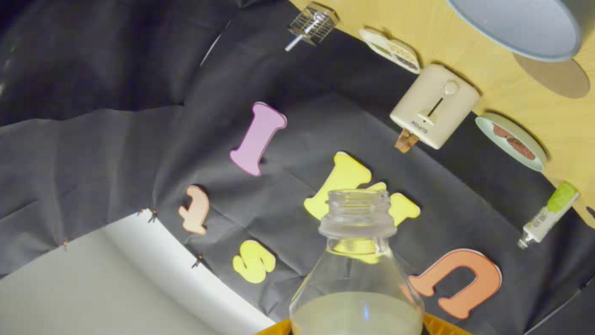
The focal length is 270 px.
Is the spot at pixel column 574, row 217 in excess of 210 millimetres from the lens? Write 1 for yes and 0 for no.

1

Tell me which of the coaster at column 554, row 73 and the bottle at column 357, row 334 sits nearer to the lens.

The bottle

What distance separates the spot at pixel column 367, row 320 from the camera?

84 millimetres

How far apart are the coaster at column 554, row 73 and the bottle at column 357, row 334 in real space, point to point?

389 millimetres

How far from the camera would you say the spot at pixel column 174, row 152 is?

1279 millimetres

Please estimate how far the spot at pixel column 367, row 320 lies from the spot at pixel column 128, row 213.

1567 millimetres

What's the distance to the spot at pixel column 128, row 213 from the camera position?

1288 millimetres

